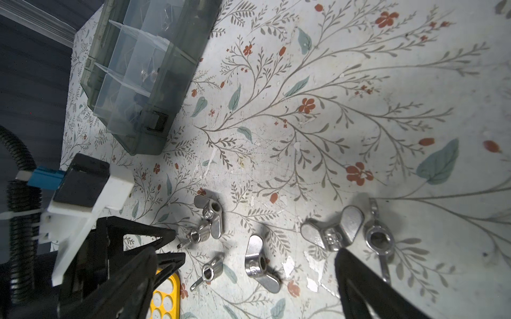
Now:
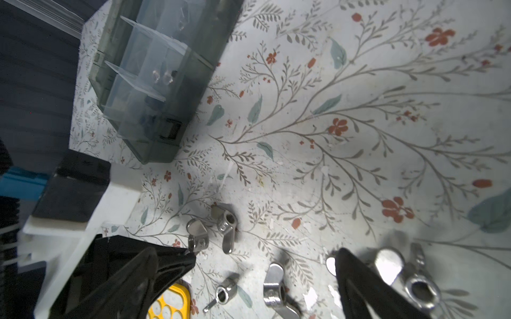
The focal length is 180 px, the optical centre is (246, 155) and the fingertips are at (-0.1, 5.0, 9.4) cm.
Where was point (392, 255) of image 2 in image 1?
[353, 212]
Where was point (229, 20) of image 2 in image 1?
[209, 18]
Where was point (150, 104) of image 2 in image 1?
[138, 102]
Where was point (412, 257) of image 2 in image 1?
[369, 211]
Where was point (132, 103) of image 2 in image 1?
[121, 101]
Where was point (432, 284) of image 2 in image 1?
[387, 233]
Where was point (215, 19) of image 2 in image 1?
[196, 17]
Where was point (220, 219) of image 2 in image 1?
[206, 207]
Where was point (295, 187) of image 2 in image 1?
[271, 165]
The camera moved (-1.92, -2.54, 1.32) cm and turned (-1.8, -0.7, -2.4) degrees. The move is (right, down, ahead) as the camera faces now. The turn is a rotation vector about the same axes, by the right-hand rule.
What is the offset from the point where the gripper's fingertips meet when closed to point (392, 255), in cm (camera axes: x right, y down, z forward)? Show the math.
Same point in image 1: (353, 212)
Lens distortion: small
Without the rotation = (353, 212) rotated by (1.8, 0.7, 2.4) degrees = (353, 211)
Disparity in y = 211 - 255 = -44 px
Pixels from centre = 211 - 155 = 56 px
Depth = (focal length * move down - pixels from centre * move ahead) / disparity = (180 * (-2.54) - 56 * 1.32) / (-44) = (-457.2 - 73.92) / (-44) = -531.12 / (-44) = 12.1 cm
Right of the camera: about 9.9 cm
Down from the camera: about 6.4 cm
Offset = (right, down, depth) - fingertips = (9.9, 6.4, 12.1) - (-0.1, 5.0, 9.4) = (10.0, 1.4, 2.7) cm
Between the fingers? no
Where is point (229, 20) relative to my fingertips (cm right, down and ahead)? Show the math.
Same point in image 1: (209, 18)
Lens distortion: small
Without the rotation = (209, 18) rotated by (1.8, 0.7, 2.4) degrees = (216, 8)
Disparity in x = 216 - 229 = -13 px
Pixels from centre = 216 - 246 = -30 px
Depth = (focal length * move right - pixels from centre * move ahead) / disparity = (180 * (-1.92) - (-30) * 1.32) / (-13) = (-345.6 - (-39.6)) / (-13) = -306 / (-13) = 23.5 cm
Right of the camera: about -2.2 cm
Down from the camera: about -16.6 cm
Offset = (right, down, depth) - fingertips = (-2.2, -16.6, 23.5) - (-0.1, 5.0, 9.4) = (-2.1, -21.6, 14.1) cm
Between the fingers? no
